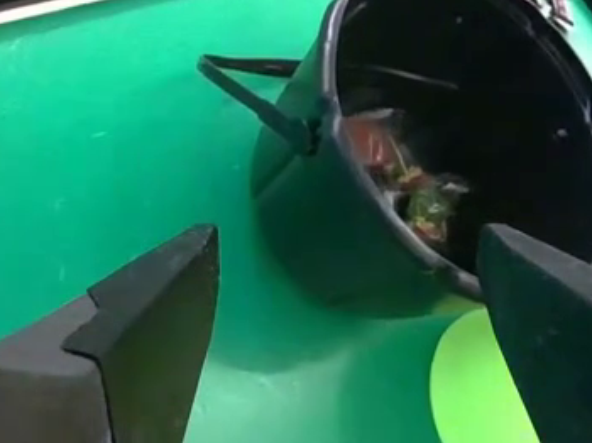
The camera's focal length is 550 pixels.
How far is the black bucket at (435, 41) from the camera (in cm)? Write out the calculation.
Physical size ≈ 19.3 cm
Edges: (256, 203), (589, 78)
Apparent size = √((589 - 256)² + (203 - 78)²) = 356 px
Distance = focal length · physical size / apparent size = 550 · 19.3 / 356 = 29.8 cm
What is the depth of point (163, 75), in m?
0.338
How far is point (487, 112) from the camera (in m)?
0.341
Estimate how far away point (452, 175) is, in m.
0.368
